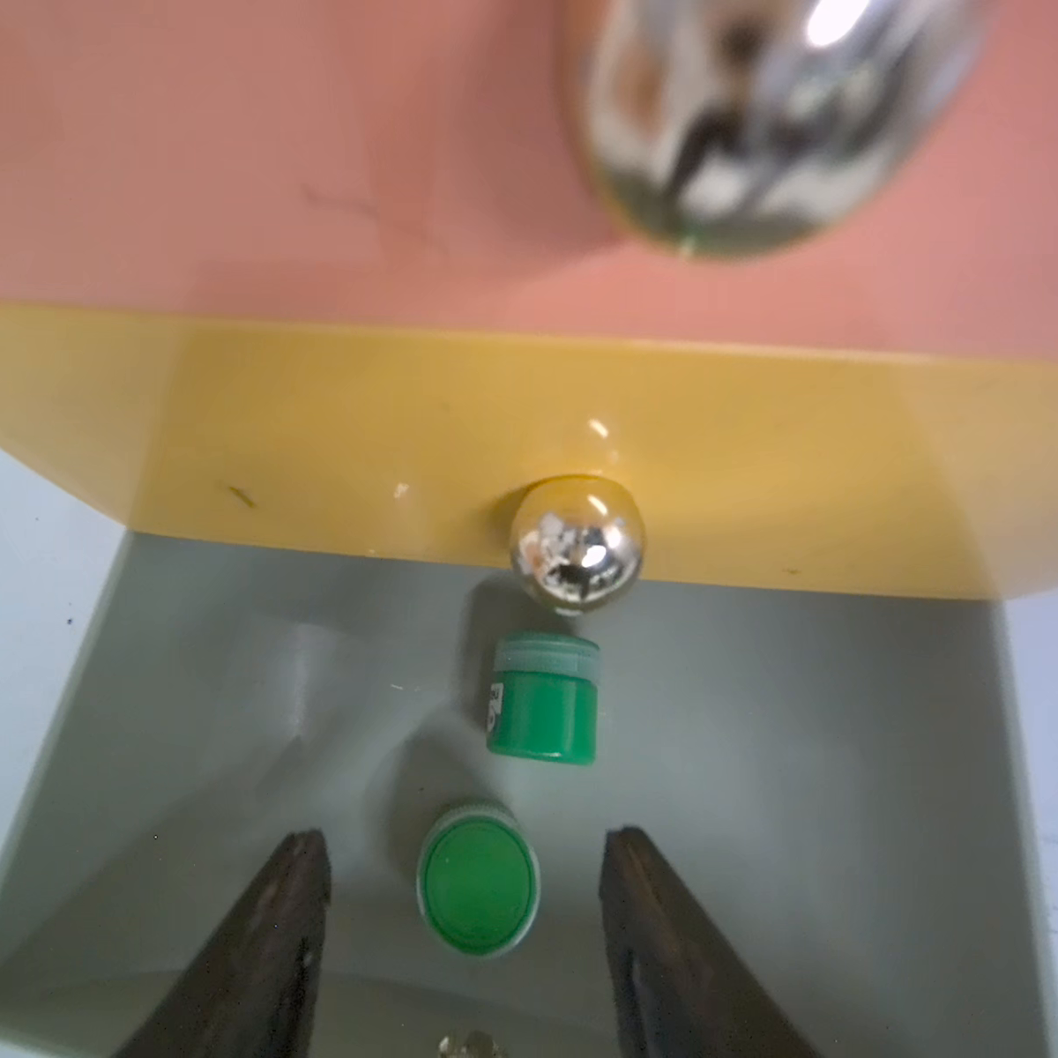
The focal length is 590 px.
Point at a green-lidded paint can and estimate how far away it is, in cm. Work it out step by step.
Location: (480, 875)
Edges: (417, 879), (539, 879)
Span in the image = 539 − 417 = 122 px
Actual span ≈ 3.4 cm
Depth = focal length × actual span / span in the image = 590 × 3.4 / 122 = 16.4 cm
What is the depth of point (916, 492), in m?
0.088
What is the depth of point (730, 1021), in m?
0.059
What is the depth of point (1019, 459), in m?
0.077
